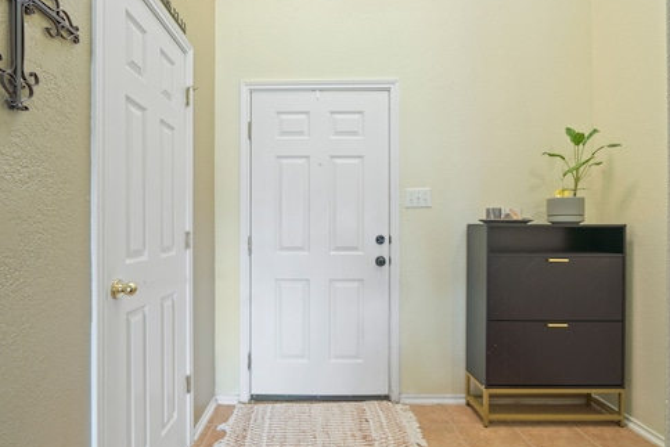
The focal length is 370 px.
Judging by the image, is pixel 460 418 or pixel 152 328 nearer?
pixel 152 328

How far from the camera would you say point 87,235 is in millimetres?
1080

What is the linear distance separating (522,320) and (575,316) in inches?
11.3

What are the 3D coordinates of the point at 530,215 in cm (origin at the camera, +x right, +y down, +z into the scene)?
(125, -5, 240)

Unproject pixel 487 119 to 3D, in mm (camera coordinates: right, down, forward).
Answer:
(975, -662, 2400)

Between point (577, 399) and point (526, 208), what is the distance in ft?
4.06

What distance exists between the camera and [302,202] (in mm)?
2334

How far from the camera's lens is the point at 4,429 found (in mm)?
778

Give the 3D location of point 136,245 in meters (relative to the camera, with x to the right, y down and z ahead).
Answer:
(-0.75, 0.08, 1.34)

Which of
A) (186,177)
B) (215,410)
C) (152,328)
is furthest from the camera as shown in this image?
(215,410)

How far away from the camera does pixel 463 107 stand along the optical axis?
2.40 metres

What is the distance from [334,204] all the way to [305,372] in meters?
1.09

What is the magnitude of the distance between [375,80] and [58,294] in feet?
6.68

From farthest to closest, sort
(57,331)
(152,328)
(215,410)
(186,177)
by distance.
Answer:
(215,410), (186,177), (152,328), (57,331)

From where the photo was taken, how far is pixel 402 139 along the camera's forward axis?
93.2 inches

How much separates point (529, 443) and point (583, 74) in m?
2.24

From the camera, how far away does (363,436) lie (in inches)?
75.2

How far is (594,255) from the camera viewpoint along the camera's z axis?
81.6 inches

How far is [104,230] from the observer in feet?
3.70

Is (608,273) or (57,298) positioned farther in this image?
(608,273)

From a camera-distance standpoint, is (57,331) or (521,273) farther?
(521,273)

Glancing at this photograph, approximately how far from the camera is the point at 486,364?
205cm

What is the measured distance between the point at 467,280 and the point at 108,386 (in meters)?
1.96
